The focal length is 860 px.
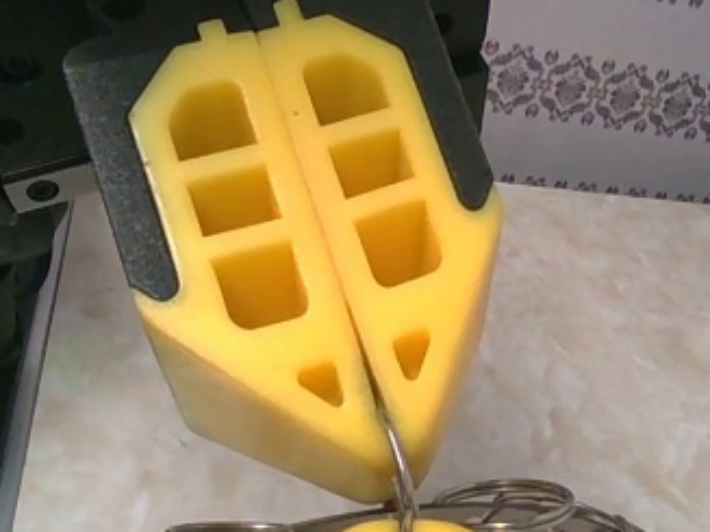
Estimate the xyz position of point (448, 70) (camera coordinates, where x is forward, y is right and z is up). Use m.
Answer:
(0.122, 0.014, 0.028)

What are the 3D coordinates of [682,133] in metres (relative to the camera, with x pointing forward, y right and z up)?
(0.850, 0.335, 0.135)

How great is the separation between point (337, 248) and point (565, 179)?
2.571 ft

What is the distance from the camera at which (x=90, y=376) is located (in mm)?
482

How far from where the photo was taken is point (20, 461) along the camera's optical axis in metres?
0.431

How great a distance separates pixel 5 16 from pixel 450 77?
67 millimetres

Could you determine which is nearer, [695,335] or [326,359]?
[326,359]

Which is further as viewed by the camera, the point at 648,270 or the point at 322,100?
the point at 648,270

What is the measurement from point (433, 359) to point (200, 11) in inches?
2.44

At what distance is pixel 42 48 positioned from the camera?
13.6 cm

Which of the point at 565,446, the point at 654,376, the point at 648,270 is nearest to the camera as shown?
the point at 565,446

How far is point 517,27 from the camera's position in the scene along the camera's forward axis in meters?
0.749

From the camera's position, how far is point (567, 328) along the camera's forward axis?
60.9 centimetres

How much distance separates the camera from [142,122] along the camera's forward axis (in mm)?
115

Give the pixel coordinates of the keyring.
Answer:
(556,509)

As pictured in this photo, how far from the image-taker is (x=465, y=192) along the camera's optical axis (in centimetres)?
11.5

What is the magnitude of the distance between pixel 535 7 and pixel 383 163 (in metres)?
0.673

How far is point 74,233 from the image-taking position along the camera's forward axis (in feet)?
1.906
